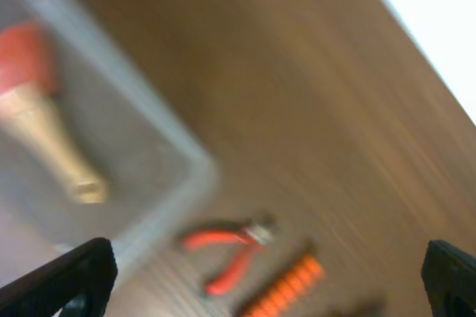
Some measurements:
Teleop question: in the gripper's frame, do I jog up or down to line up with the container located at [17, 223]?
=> Move the gripper down.
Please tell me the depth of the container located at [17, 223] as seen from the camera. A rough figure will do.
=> Maybe 311 mm.
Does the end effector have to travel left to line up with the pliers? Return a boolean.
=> True
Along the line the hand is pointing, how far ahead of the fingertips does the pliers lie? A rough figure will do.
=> Around 210 mm forward.
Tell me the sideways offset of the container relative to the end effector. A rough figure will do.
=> Around 243 mm left.
